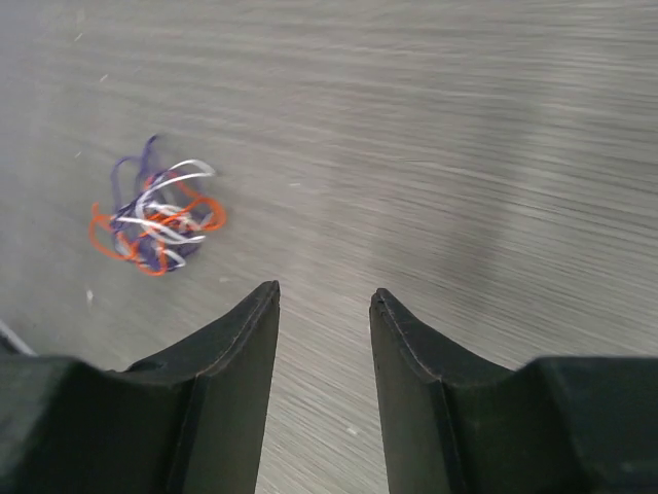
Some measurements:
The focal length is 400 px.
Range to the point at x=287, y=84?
approx. 9.4 inches
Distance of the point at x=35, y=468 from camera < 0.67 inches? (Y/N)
N
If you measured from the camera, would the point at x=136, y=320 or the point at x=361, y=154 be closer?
the point at x=361, y=154
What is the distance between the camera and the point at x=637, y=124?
approx. 6.1 inches
